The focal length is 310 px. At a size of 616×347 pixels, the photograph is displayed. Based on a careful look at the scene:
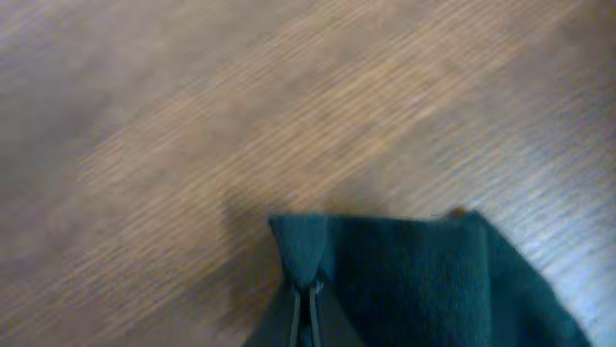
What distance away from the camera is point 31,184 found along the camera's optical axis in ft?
0.374

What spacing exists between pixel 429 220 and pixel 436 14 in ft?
0.250

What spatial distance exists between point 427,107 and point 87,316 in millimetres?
138

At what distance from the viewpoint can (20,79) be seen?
12.1 cm

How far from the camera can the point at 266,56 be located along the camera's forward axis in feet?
0.384

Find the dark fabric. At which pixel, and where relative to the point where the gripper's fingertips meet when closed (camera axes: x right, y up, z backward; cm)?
(434, 280), offset (4.0, 0.0, -0.3)

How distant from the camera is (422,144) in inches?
4.26

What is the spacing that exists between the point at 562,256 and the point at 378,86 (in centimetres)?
8.2

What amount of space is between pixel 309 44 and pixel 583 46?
0.323 ft

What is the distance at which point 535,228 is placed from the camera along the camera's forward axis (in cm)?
10.1

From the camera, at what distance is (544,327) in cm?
9.5

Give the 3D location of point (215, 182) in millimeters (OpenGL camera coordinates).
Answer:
(-33, -3, -110)

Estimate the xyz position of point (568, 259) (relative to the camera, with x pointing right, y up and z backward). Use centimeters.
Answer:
(8.3, -2.7, -9.9)

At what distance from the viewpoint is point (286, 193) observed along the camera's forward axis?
0.108m

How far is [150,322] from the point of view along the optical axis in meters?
0.103
